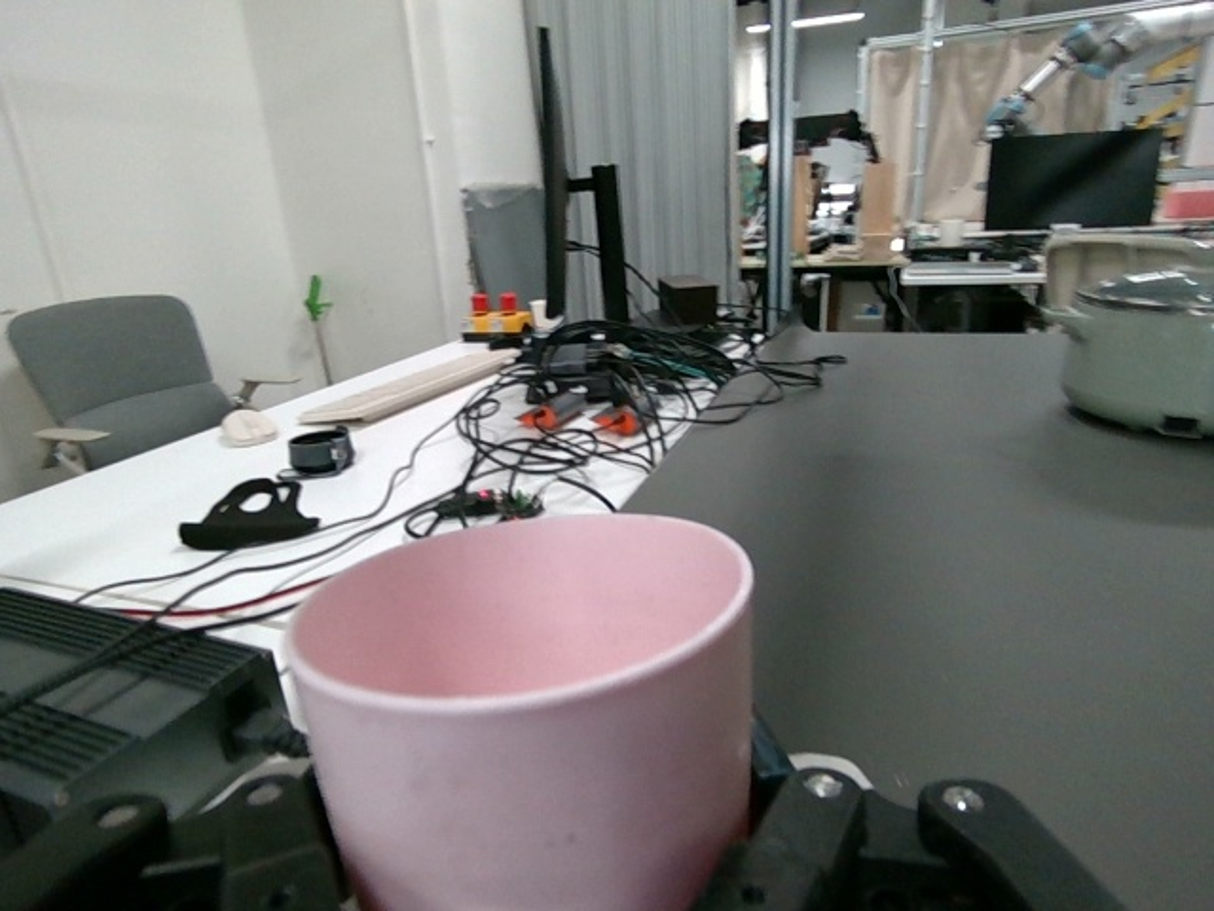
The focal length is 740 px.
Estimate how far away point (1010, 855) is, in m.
0.094
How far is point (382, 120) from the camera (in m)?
2.299
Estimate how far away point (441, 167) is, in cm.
229.2
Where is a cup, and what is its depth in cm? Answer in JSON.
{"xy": [532, 731], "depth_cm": 8.5}
